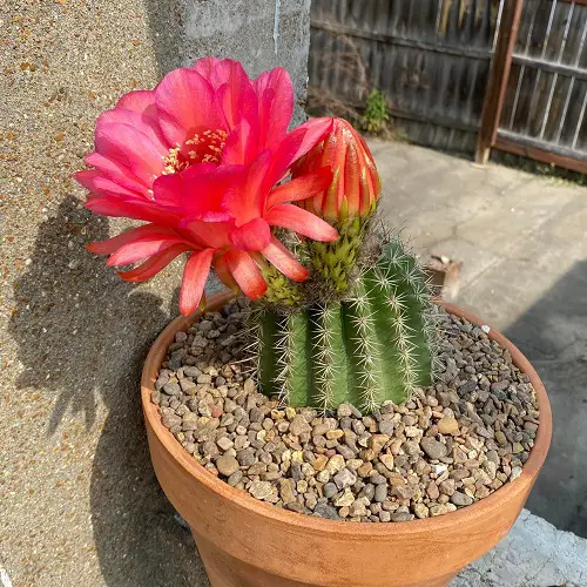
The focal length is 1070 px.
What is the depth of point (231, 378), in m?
0.595
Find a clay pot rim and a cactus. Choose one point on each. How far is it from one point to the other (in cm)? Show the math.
Clay pot rim: at (324, 523), depth ≈ 51.0 cm
Cactus: at (351, 339), depth ≈ 55.8 cm
Offset across the image ≈ 8.7 cm
Depth offset = 55.8 - 51.0 = 4.8 cm
Total distance = √(offset across the image² + depth offset²) = √(8.7² + 4.8²) = 9.9 cm
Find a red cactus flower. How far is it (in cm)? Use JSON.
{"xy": [206, 176], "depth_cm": 45.2}
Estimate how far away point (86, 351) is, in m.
0.575
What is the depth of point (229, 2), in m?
0.617
